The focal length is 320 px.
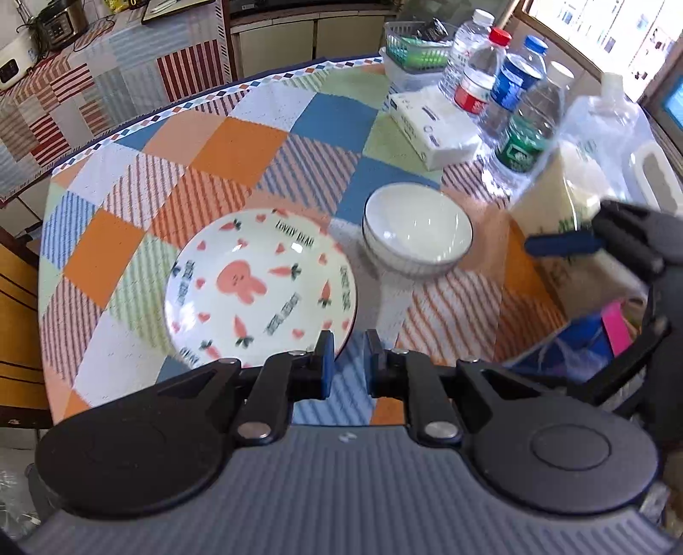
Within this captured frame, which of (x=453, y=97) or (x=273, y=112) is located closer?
(x=453, y=97)

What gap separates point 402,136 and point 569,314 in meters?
0.373

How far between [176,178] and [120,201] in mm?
103

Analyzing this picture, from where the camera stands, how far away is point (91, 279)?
1.130ft

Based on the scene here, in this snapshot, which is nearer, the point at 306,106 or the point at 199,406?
the point at 199,406

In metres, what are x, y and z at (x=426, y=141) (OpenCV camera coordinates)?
(0.115, -0.173, 0.422)

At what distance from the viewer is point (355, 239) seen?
1.308 ft

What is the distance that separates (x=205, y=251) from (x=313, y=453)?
12.61 inches

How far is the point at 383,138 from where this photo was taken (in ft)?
1.572

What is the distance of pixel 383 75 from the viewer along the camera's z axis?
1.849 feet

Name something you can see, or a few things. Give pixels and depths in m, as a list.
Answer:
- rabbit-and-carrot patterned plate (261, 288): 0.335 m
- green basket (416, 49): 0.443 m
- tissue pack (431, 128): 0.426 m

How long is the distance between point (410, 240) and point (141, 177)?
1.380ft

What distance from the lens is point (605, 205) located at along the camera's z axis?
16.4 cm

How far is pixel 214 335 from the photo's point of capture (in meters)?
0.307

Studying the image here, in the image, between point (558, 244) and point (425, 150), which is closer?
point (558, 244)

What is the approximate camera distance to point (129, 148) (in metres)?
0.447

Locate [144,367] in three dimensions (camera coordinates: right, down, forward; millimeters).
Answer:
(-237, 124, 307)

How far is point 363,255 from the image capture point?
389 millimetres
